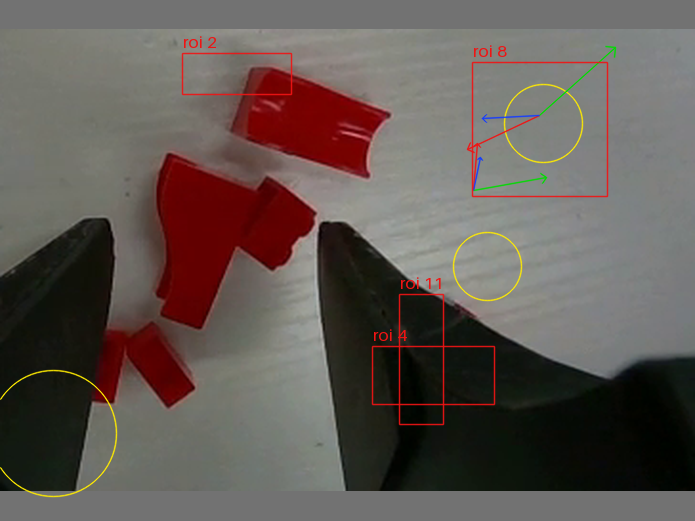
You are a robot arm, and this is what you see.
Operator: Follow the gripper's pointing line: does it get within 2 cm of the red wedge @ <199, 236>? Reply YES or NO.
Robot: YES.
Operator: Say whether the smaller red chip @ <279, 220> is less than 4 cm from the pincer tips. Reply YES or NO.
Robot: YES.
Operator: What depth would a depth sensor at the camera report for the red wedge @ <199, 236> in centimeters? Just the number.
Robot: 16
